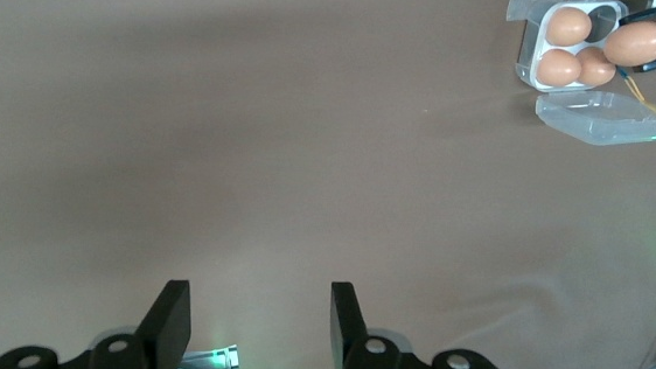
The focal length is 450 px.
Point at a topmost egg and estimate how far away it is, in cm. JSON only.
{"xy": [569, 28], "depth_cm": 47.6}
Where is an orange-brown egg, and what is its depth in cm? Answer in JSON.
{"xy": [630, 46], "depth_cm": 45.5}
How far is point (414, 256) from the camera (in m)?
0.636
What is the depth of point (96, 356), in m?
0.111
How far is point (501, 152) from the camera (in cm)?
58.2
